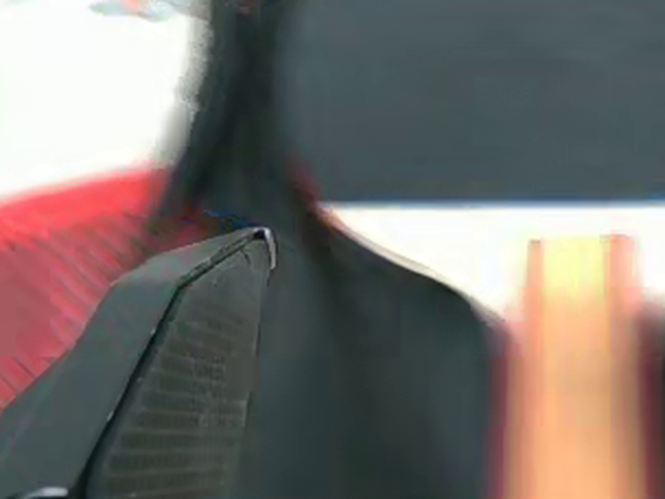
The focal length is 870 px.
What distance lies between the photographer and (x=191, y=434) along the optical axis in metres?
0.080

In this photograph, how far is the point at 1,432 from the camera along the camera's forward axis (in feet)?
0.228

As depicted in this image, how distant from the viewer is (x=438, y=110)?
0.694ft

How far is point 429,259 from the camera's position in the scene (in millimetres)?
190

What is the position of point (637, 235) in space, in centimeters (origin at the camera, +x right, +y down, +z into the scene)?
(6.5, -0.3, 17.8)

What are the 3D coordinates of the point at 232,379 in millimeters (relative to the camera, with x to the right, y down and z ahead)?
(-10, 14, 95)

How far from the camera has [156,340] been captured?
0.075 meters

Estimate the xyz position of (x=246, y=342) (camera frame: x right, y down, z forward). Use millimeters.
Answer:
(-9, 10, 100)

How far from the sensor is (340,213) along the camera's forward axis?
0.202m

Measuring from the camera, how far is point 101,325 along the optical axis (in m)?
0.077

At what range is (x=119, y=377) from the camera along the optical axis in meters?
0.071

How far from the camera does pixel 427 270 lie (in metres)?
0.189

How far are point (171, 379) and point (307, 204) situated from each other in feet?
0.428
